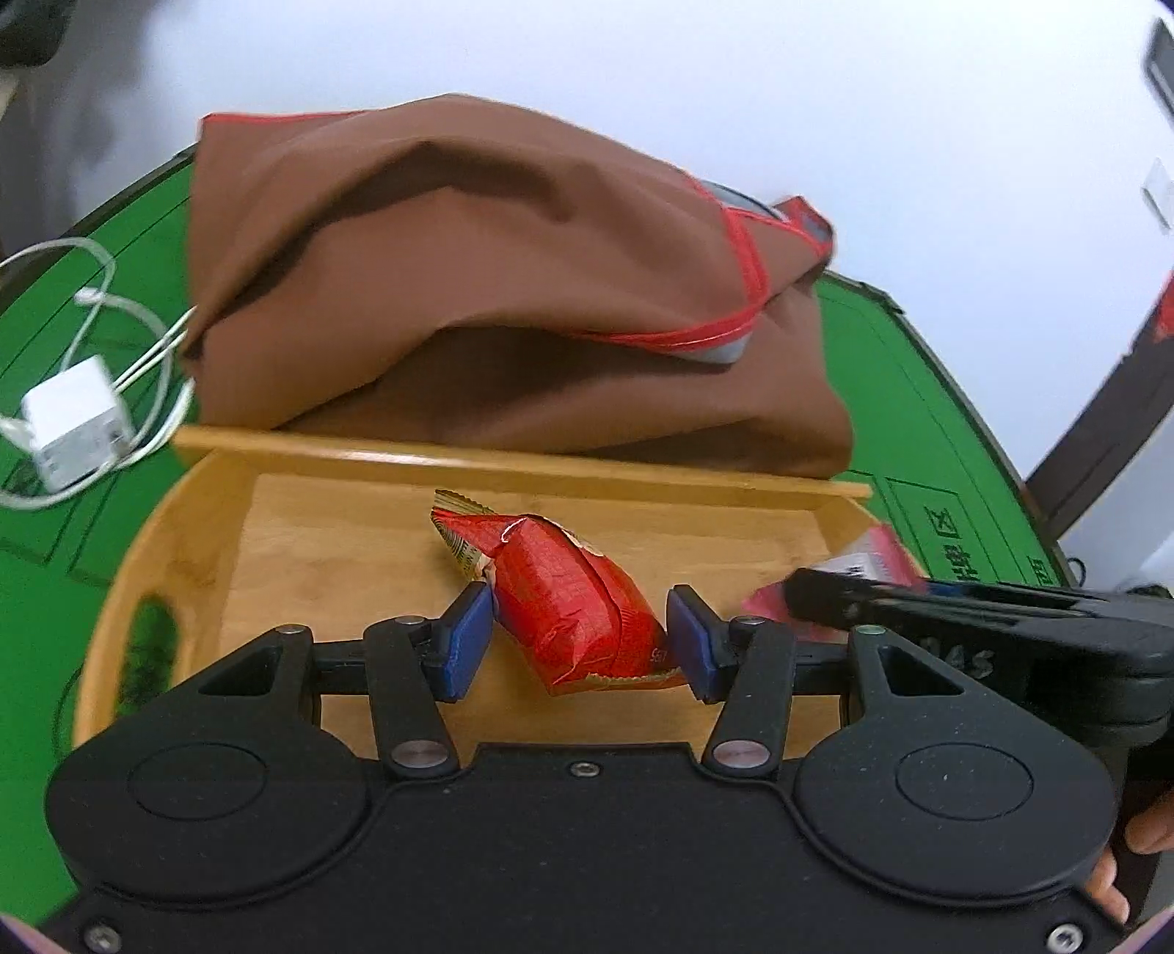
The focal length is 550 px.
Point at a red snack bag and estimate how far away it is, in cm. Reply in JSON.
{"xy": [585, 627], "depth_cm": 13.4}
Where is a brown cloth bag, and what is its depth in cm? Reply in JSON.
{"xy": [446, 269], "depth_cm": 18.8}
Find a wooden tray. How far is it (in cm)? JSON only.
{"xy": [283, 528], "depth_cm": 20.0}
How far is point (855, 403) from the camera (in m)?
0.44
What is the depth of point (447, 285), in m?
0.18
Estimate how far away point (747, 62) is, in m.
0.49
